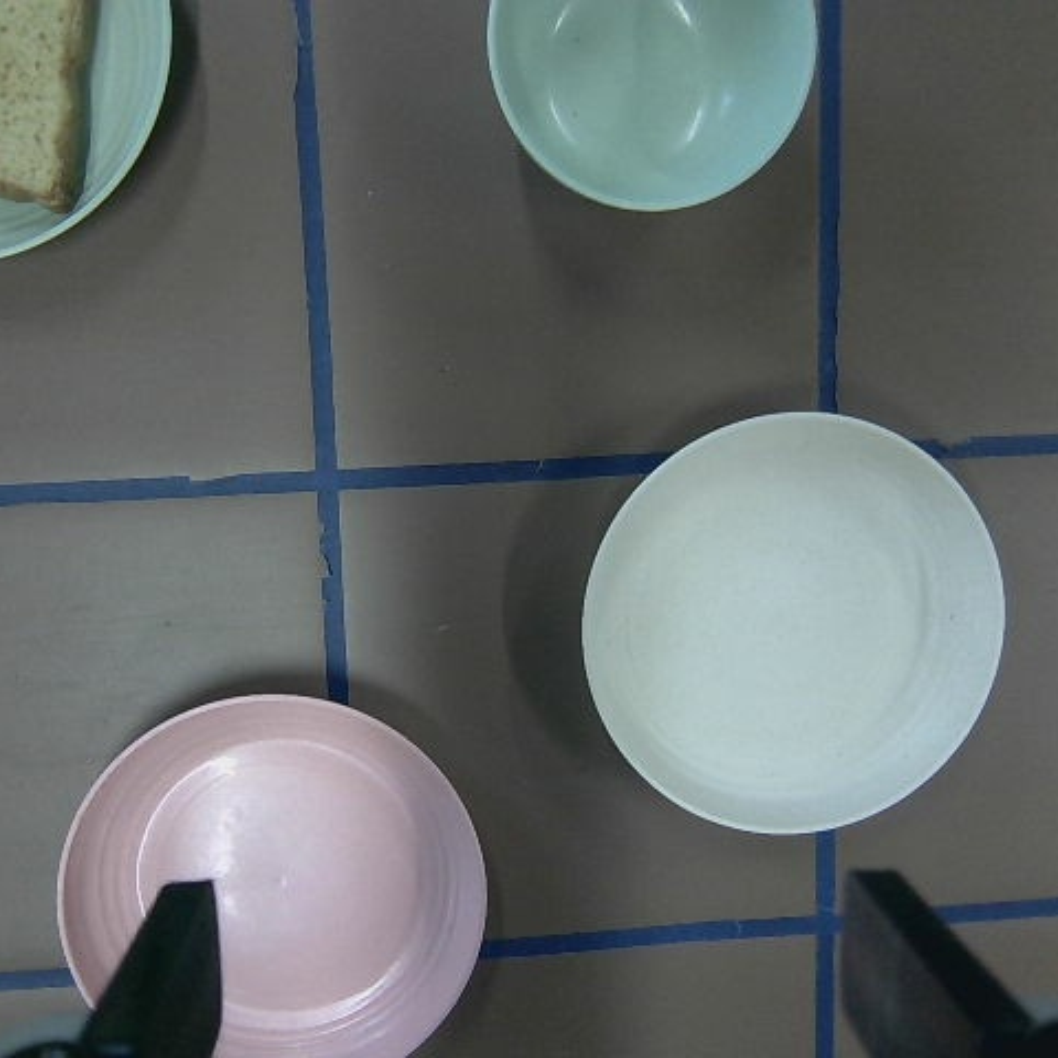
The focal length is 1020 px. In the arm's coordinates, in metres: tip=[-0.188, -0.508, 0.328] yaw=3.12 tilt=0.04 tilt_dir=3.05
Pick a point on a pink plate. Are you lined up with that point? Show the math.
Pink plate: at (333, 838)
Spot straight below the gripper: (439, 574)
Offset right in the image ≈ -0.055 m
Offset up in the image ≈ -0.132 m
Image right, in the arm's axes = (cos(yaw), sin(yaw)) = (cos(3.12), sin(3.12)) = (-1.000, 0.022)
Image up, in the arm's axes = (-sin(yaw), cos(yaw)) = (-0.022, -1.000)
Move = offset right · image right + offset up · image up = -0.055 · (-1.000, 0.022) + (-0.132) · (-0.022, -1.000) = (0.058, 0.131) m
Goal = tip + move = (-0.188, -0.508) + (0.058, 0.131) = (-0.130, -0.377) m
Length of the move = √(0.058² + 0.131²) = 0.143 m
Lined up (within 0.02 m)? 0.143 ≥ 0.02, so no
